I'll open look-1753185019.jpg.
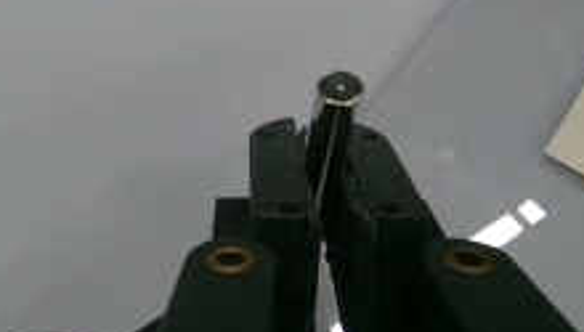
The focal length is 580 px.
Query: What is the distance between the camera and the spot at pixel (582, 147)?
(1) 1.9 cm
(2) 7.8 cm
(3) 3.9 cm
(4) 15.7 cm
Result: (4) 15.7 cm
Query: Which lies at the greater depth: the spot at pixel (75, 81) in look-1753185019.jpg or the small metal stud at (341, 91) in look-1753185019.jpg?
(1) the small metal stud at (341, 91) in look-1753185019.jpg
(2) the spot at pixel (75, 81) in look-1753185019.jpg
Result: (2) the spot at pixel (75, 81) in look-1753185019.jpg
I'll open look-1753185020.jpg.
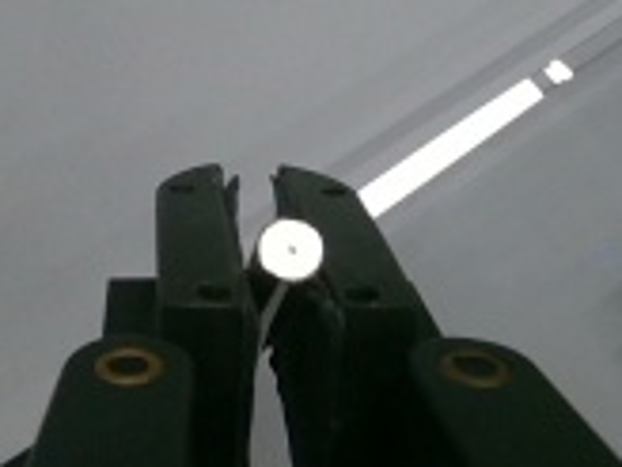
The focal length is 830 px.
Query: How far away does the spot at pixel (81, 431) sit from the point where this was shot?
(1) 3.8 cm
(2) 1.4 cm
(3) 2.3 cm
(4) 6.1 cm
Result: (4) 6.1 cm
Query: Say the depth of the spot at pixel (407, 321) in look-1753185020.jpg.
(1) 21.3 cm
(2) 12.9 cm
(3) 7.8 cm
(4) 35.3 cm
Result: (3) 7.8 cm
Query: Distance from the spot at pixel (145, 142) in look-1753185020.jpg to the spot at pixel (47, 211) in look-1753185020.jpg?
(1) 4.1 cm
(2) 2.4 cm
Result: (2) 2.4 cm
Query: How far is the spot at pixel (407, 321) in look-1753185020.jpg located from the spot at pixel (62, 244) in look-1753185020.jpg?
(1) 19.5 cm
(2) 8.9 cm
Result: (2) 8.9 cm
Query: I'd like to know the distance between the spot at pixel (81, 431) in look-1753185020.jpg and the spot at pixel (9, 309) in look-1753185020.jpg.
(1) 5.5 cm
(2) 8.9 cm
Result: (2) 8.9 cm
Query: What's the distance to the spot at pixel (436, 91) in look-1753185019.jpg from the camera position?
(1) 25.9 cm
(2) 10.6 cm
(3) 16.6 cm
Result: (3) 16.6 cm
